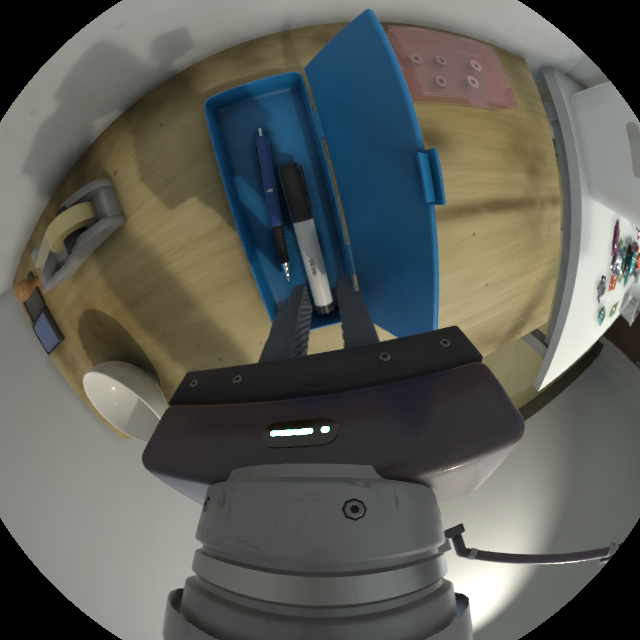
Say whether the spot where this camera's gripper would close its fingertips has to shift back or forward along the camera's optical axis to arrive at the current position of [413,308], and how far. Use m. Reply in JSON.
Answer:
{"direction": "back", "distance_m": 0.047}

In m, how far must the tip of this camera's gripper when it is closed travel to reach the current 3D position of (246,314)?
0.09

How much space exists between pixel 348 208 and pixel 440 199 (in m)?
0.08

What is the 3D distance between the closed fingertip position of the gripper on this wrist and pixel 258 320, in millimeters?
86

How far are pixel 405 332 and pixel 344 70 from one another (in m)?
0.18

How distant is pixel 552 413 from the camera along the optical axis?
160.2 centimetres

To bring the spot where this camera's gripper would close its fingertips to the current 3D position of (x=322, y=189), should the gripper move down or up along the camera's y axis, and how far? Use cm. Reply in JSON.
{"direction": "up", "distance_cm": 9.0}

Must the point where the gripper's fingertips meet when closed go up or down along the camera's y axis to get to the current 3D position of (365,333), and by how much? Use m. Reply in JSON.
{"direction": "down", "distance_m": 0.028}

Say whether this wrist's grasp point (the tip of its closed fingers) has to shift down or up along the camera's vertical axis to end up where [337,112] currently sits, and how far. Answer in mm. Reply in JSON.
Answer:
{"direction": "up", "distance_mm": 112}

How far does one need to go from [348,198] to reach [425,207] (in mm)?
66

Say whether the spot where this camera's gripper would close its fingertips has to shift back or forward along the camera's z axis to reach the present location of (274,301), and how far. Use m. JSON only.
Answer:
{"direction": "forward", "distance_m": 0.035}

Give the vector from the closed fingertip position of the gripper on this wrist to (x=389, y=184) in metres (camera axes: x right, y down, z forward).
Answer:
(0.036, -0.053, -0.078)

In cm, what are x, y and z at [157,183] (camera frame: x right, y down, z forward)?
(-15.6, -13.1, 15.0)

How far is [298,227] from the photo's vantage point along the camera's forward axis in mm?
172

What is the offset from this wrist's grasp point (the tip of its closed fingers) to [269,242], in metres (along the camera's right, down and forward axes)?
(-0.048, -0.048, 0.007)

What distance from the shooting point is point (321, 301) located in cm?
20.5

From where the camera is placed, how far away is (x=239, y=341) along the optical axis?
0.800ft

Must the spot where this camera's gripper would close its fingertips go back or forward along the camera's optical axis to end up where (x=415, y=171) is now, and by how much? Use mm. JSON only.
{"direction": "back", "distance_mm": 97}

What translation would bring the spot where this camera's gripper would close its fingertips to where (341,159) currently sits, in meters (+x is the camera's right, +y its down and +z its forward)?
(0.012, -0.087, -0.058)

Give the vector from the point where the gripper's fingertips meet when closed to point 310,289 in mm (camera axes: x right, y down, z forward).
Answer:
(-12, -8, 33)
